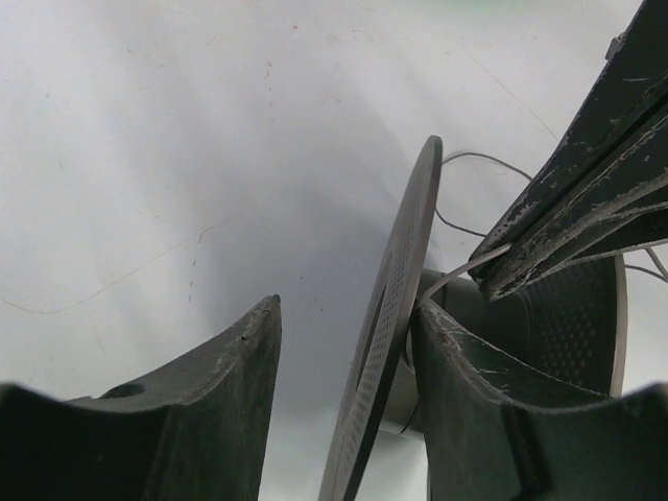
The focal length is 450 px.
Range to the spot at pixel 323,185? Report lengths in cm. 36 centimeters
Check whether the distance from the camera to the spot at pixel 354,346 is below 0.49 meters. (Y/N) Y
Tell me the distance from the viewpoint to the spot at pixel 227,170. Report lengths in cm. 36 centimeters
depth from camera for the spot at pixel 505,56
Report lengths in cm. 41 centimeters
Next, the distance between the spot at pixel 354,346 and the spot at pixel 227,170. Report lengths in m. 0.17 meters
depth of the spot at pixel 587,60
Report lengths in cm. 41 centimeters
